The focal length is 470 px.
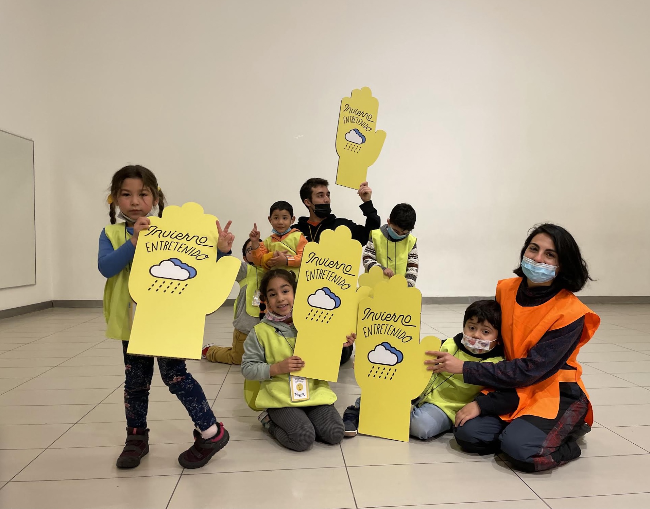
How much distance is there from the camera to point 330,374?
203cm

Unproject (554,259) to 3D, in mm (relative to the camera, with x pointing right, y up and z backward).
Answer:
(907, -19, -1867)

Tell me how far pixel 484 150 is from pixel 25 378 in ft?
16.9

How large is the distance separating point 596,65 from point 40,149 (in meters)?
6.63

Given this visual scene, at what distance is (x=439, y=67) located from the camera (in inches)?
223

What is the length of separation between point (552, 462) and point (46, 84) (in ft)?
19.5

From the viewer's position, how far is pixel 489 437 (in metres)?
1.88

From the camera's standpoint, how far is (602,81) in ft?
19.1

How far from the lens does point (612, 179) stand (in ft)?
19.2

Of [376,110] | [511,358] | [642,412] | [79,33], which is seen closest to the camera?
[511,358]

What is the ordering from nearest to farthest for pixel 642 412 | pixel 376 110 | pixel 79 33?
pixel 642 412 → pixel 376 110 → pixel 79 33

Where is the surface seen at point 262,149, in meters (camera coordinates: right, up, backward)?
(-0.73, 1.23, -5.52)

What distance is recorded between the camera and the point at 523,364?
183 centimetres

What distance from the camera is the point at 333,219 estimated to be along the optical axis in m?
3.24

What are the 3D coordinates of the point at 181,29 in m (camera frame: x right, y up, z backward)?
(-1.63, 2.56, -5.39)

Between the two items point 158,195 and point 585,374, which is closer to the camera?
point 158,195

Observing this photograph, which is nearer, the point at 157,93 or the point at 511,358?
the point at 511,358

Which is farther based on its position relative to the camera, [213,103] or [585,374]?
[213,103]

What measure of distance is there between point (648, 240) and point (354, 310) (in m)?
5.50

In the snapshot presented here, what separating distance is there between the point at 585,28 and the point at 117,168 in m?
5.85

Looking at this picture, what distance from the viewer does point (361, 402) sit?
2100mm

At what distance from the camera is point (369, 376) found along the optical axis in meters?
2.07

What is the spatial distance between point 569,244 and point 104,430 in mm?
2149
